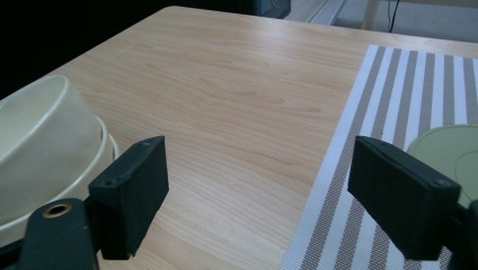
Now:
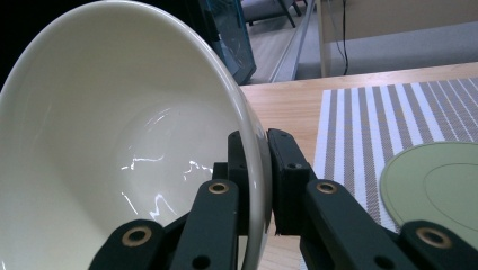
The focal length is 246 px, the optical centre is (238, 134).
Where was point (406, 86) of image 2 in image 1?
[466, 60]
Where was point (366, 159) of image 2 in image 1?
[399, 125]
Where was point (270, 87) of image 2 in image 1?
[310, 27]
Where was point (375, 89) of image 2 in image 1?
[430, 56]
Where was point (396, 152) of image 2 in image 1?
[433, 126]
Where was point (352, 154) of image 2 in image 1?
[384, 117]
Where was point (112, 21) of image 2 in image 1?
out of view
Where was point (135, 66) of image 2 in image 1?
out of view
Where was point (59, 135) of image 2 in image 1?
out of view
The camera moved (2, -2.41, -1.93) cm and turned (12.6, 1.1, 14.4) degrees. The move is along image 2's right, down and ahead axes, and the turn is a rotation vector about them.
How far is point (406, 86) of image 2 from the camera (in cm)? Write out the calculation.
In image 1: (466, 60)
Lens distortion: small
Without the rotation = (466, 60) rotated by (-12.6, -1.1, -14.4) degrees = (427, 68)
Disparity in x = 427 − 406 = 21 px
Pixels from centre = 427 − 238 = 189 px
Depth = (focal length × move right − pixels from centre × move ahead) ÷ disparity = (246 × 2 − 189 × (-1.93)) ÷ 21 = (492 − (-364.77)) ÷ 21 = 856.77 ÷ 21 = 40.8 cm
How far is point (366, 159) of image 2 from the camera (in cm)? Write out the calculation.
In image 1: (399, 125)
Lens distortion: small
Without the rotation = (399, 125) rotated by (-12.6, -1.1, -14.4) degrees = (392, 140)
Disparity in x = 392 − 366 = 26 px
Pixels from centre = 392 − 238 = 154 px
Depth = (focal length × move right − pixels from centre × move ahead) ÷ disparity = (246 × 2 − 154 × (-1.93)) ÷ 26 = (492 − (-297.22)) ÷ 26 = 789.22 ÷ 26 = 30.4 cm
